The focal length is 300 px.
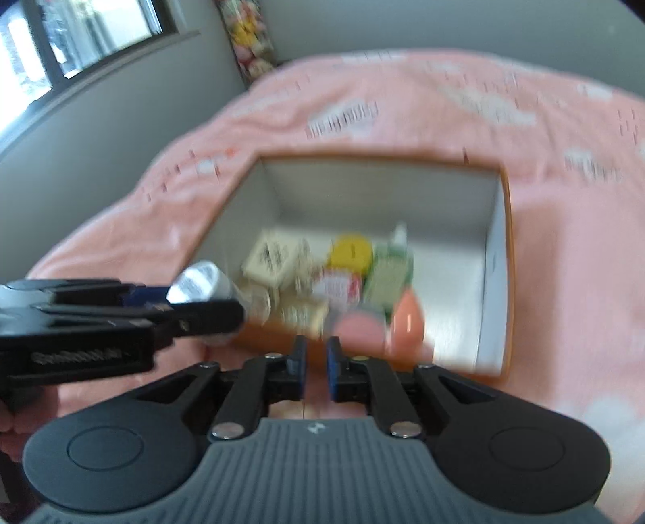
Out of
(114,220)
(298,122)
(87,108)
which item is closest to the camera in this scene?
(114,220)

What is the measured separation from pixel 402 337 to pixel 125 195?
60.64 inches

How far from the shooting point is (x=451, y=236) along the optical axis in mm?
347

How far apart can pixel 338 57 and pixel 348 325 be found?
1205mm

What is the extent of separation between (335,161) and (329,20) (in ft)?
6.121

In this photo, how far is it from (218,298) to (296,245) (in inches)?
8.57

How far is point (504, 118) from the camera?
50.4 cm

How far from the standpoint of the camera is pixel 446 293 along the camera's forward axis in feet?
1.021

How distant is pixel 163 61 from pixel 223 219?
160.9 cm

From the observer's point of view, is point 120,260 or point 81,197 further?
point 81,197

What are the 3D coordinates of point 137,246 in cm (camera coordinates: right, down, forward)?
(-24.4, -3.4, 35.9)

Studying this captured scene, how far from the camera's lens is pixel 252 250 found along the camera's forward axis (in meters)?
0.384

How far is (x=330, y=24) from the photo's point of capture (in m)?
1.472

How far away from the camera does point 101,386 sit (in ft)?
0.790

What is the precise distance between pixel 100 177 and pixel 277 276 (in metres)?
1.319

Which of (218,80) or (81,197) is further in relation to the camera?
(218,80)

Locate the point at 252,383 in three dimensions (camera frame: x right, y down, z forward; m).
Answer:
(-0.017, 0.031, 0.078)

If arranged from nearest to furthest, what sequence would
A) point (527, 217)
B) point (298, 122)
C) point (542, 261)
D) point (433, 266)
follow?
1. point (542, 261)
2. point (527, 217)
3. point (433, 266)
4. point (298, 122)

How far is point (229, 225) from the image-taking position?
1.094 ft

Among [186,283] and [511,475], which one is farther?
[186,283]

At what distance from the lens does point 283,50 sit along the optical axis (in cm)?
171.4

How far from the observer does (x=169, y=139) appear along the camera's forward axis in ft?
4.706

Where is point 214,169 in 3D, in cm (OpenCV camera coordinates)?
(-18.2, -18.3, 49.8)
